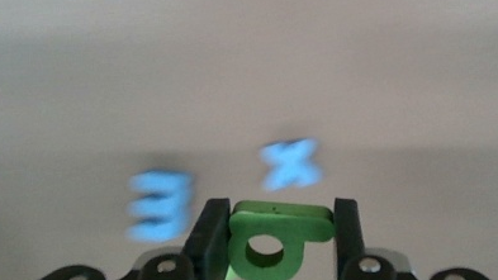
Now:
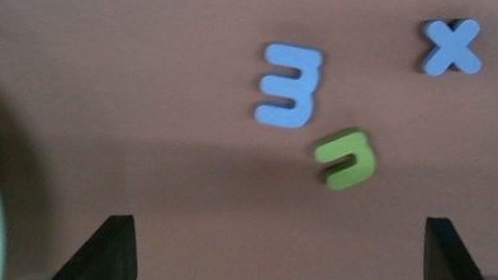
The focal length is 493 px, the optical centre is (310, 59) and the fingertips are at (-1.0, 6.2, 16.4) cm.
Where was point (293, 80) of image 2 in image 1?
[162, 201]
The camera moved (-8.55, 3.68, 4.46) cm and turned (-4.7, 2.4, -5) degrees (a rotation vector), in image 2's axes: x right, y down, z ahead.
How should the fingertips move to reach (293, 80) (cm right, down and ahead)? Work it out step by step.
In image 1: (162, 201)
Lens distortion: small
Corrected for the turn = (162, 201) rotated by (4.7, -2.4, 5) degrees = (132, 146)
Shift in x = 132 - 293 = -161 px
Pixels from centre = 132 - 310 = -178 px
Depth = (focal length * move right - pixels from centre * move ahead) / shift = (493 * (-8.55) - (-178) * 4.46) / (-161) = (-4215.15 - (-793.88)) / (-161) = -3421.27 / (-161) = 21.3 cm
Right of the camera = (x - centre x) * depth / focal length = (293 - 310) * 21.3 / 493 = -0.7 cm
Down from the camera = (y - centre y) * depth / focal length = (80 - 59) * 21.3 / 493 = 0.9 cm
From the fingertips = (right, down, depth) - fingertips = (-0.7, 0.9, 21.3) - (-1.0, 6.2, 16.4) = (0.3, -5.3, 4.9) cm
If I closed now, would that point be between the fingertips? no
